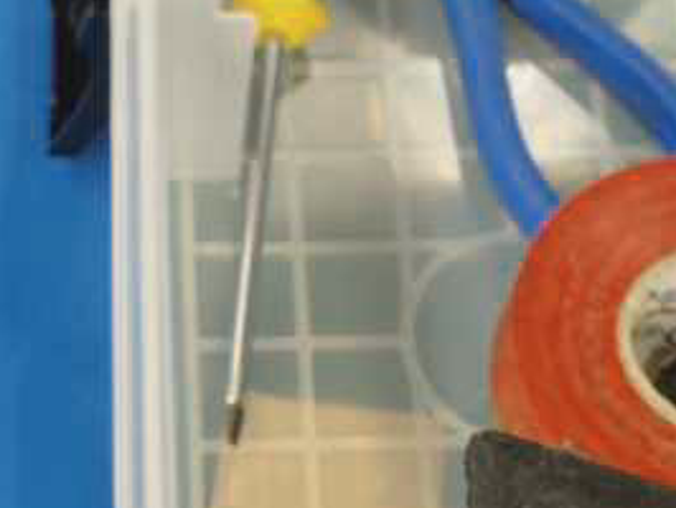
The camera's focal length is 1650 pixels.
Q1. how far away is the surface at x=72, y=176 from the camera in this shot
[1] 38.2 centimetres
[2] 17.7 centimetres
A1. 1

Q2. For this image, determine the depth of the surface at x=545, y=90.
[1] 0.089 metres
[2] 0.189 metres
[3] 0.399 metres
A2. 3

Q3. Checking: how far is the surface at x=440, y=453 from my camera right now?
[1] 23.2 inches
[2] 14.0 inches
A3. 2

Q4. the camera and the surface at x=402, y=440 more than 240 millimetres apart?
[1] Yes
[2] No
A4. 1

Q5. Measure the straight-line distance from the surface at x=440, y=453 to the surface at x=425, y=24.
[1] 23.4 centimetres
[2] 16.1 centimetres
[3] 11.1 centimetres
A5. 3

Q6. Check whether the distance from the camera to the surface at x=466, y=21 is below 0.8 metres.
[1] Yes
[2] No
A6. 1

